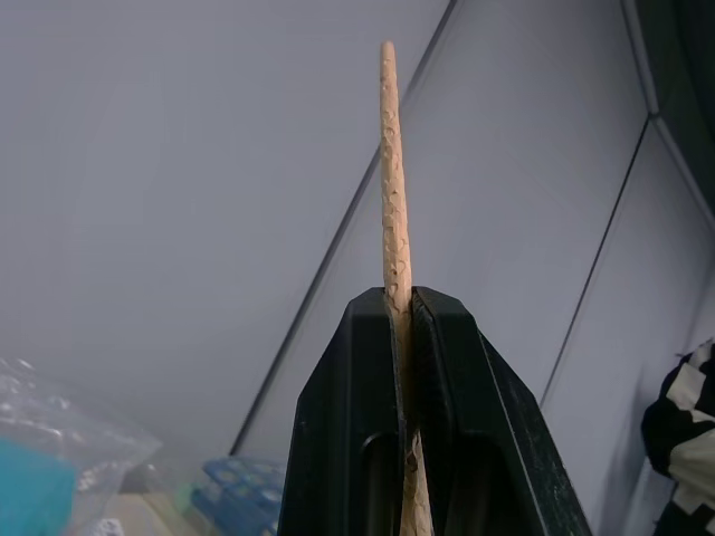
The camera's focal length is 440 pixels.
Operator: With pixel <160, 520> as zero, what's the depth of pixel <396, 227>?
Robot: Approximately -41.2 cm
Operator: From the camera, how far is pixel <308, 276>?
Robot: Approximately 87.5 cm
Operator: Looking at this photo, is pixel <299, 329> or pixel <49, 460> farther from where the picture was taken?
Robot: Pixel <299, 329>
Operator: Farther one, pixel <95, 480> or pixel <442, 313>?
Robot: Pixel <95, 480>
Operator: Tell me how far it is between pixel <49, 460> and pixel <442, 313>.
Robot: Approximately 37.9 cm
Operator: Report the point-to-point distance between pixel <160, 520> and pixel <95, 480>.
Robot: Approximately 18.7 cm
